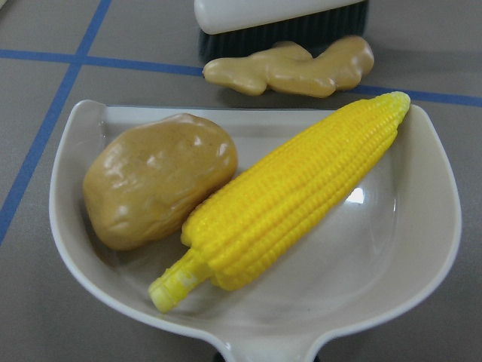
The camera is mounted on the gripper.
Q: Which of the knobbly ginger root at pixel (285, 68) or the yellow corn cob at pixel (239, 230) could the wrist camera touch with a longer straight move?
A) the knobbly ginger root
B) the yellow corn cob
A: A
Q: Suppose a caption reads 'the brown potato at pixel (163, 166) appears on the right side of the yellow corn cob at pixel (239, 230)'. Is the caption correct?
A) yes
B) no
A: B
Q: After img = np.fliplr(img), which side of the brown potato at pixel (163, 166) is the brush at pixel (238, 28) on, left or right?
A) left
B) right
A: A
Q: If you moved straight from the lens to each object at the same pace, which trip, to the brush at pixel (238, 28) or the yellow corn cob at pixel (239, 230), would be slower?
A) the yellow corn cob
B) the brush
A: B
